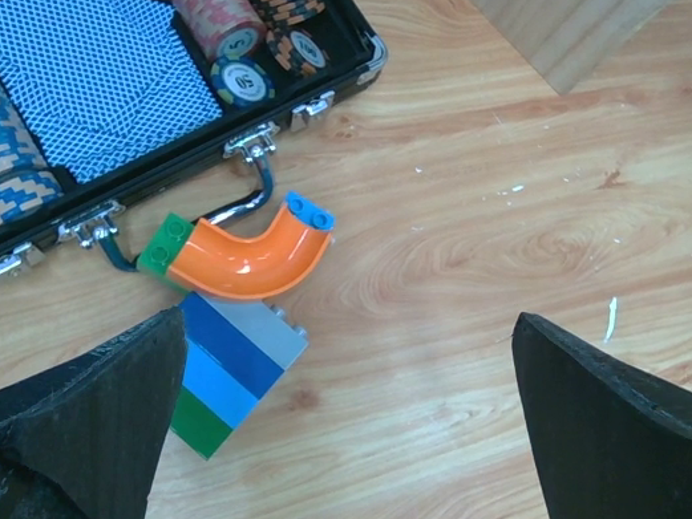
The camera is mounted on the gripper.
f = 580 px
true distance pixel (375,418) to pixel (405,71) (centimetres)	22.9
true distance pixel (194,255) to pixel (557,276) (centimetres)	23.2
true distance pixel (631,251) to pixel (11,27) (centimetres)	40.7
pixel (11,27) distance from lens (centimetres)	31.3
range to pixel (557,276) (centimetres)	37.6
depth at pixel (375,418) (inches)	13.1
